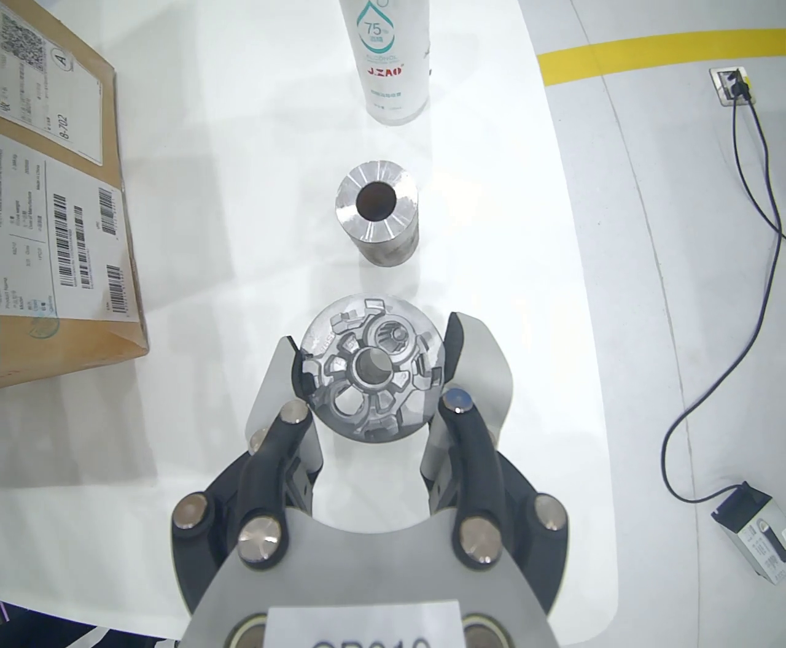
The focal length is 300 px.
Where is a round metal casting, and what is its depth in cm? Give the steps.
Pixel: (369, 380)
Opposite edges: (373, 294), (373, 442)
Size in the image = 442 - 294 = 148 px
Physical size ~ 5.4 cm
Depth = focal length * physical size / size in the image = 300 * 5.4 / 148 = 10.9 cm
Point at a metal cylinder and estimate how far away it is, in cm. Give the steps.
Pixel: (377, 215)
Opposite edges: (337, 214), (418, 212)
Size in the image = sqrt((418 - 337)**2 + (214 - 212)**2) = 81 px
Physical size ~ 3.7 cm
Depth = focal length * physical size / size in the image = 300 * 3.7 / 81 = 13.7 cm
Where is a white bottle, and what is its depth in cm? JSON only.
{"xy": [389, 55], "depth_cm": 12.9}
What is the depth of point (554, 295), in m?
0.17
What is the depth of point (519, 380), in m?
0.18
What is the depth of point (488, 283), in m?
0.18
